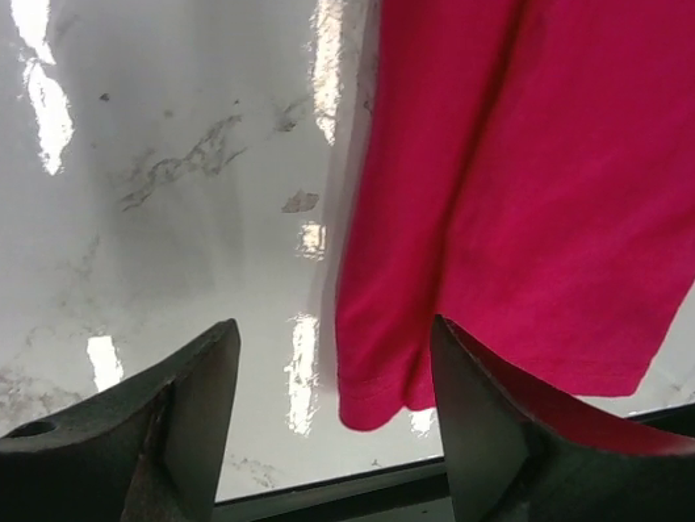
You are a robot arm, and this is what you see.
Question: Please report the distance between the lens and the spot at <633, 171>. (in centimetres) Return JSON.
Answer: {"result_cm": 18.1}

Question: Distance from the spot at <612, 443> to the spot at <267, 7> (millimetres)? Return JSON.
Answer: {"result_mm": 116}

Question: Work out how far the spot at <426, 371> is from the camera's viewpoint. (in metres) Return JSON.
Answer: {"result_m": 0.192}

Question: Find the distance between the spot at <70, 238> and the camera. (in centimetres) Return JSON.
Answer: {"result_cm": 13.9}

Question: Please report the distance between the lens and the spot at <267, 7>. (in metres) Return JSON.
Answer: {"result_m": 0.124}

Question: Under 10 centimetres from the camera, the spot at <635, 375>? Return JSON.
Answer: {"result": false}

